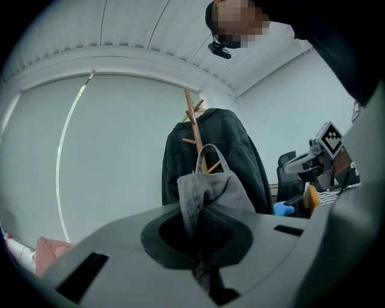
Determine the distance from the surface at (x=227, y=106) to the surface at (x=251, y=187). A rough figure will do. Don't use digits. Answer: One hundred sixty-eight centimetres.
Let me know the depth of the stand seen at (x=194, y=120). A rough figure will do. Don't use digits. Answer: Fifty-one centimetres.
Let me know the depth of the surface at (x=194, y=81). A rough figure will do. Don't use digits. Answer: One hundred thirty-seven centimetres.
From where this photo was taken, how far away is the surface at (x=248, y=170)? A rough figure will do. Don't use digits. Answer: Thirty-one centimetres.
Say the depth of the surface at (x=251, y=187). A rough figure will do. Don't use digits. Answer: Thirty-one centimetres.
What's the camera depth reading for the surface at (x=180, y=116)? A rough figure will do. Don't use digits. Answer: One hundred seventeen centimetres.
